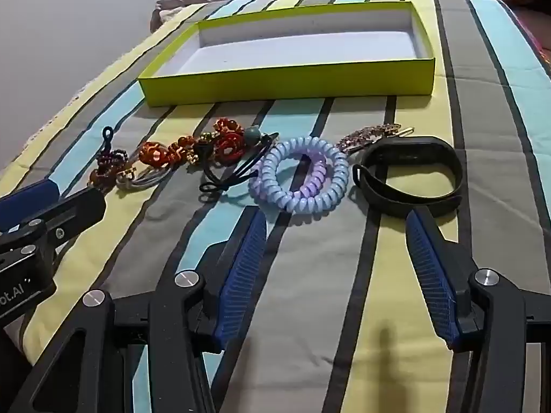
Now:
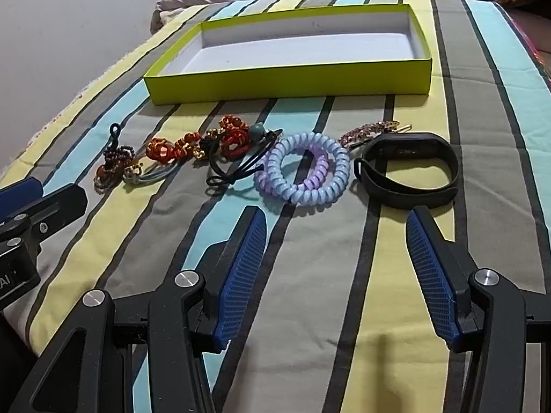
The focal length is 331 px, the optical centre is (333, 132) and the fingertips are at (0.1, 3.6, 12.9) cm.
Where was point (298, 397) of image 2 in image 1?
out of view
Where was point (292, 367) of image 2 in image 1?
[286, 384]
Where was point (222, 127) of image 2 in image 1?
[216, 130]
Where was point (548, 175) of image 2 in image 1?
out of view
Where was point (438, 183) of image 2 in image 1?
[441, 191]
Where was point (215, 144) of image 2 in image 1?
[209, 148]
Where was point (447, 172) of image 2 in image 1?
[451, 178]
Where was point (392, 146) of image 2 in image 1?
[393, 150]
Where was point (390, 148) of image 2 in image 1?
[391, 153]
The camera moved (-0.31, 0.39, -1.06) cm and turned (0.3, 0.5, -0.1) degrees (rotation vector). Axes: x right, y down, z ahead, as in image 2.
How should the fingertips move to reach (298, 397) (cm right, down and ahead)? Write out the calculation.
Match in image 1: out of view, so can't triangulate
Depth by eye ≈ 10.9 cm
Right of the camera ≈ -1.5 cm
Down from the camera ≈ 11.6 cm
From the fingertips = (right, down, depth) - fingertips = (-1.5, 11.6, 10.9) - (0.1, 3.6, 12.9) = (-1.6, 8.0, -2.0) cm
Between the fingers? no
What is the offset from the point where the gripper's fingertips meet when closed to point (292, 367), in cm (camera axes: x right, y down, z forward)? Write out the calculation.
Match in image 1: (286, 384)
Lens distortion: too large to triangulate
Depth by eye ≈ 12.1 cm
Right of the camera ≈ -1.8 cm
Down from the camera ≈ 10.6 cm
From the fingertips = (right, down, depth) - fingertips = (-1.8, 10.6, 12.1) - (0.1, 3.6, 12.9) = (-1.9, 7.0, -0.8) cm
Between the fingers? no
